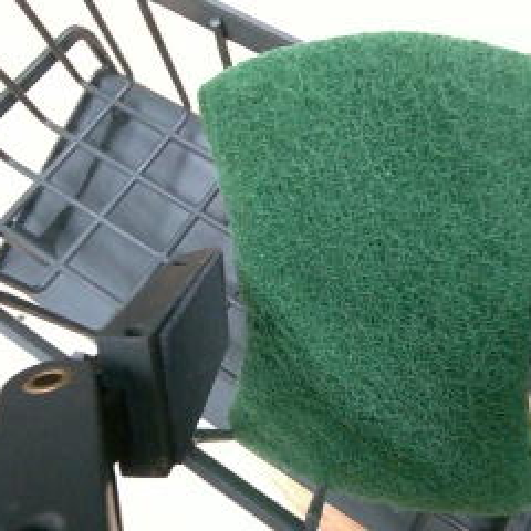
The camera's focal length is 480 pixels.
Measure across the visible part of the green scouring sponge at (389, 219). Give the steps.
Real size ≈ 8.3 cm
Endpoints: (326, 485), (433, 35)
Size in pixels = √((433 − 326)² + (485 − 35)²) = 463 px
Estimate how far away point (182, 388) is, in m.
0.07
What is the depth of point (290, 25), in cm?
25.0
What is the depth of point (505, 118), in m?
0.07
